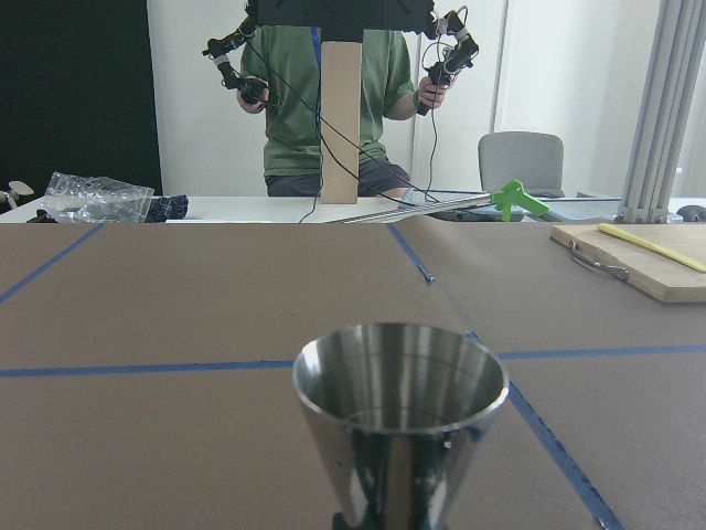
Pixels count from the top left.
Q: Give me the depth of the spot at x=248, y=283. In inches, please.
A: About 20.4 in.
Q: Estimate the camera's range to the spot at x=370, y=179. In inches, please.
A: About 64.4 in.
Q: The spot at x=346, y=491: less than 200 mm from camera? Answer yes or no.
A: Yes.
